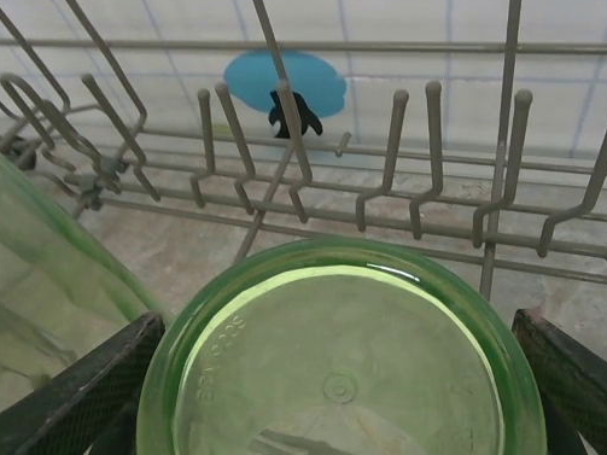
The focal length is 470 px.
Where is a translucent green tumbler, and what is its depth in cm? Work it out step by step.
Location: (338, 345)
Edge pixels: (161, 346), (518, 346)
Size in the image = 518 - 161 = 357 px
Actual size: about 5.7 cm
Distance from the camera = focal length * actual size / size in the image = 470 * 5.7 / 357 = 7.5 cm
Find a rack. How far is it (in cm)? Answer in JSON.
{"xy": [48, 117], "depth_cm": 34.3}
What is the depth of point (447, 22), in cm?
25.3
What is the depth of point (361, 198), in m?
0.274
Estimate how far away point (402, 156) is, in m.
0.298
